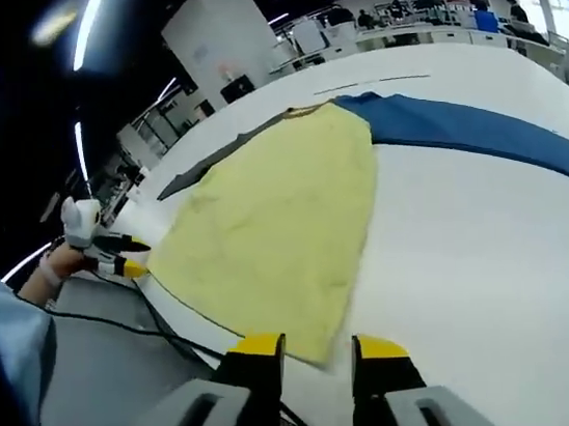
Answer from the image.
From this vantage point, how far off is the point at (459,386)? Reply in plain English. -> That's 5.6 cm.
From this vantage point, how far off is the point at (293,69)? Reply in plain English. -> That's 257.4 cm.
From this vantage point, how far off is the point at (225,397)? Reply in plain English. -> That's 4.9 cm.
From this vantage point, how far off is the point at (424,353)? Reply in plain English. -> That's 8.1 cm.
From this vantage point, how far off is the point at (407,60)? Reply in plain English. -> That's 43.4 cm.
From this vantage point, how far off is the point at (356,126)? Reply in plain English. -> That's 26.0 cm.
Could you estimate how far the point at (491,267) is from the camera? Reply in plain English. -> The camera is 8.3 cm from the point at (491,267).
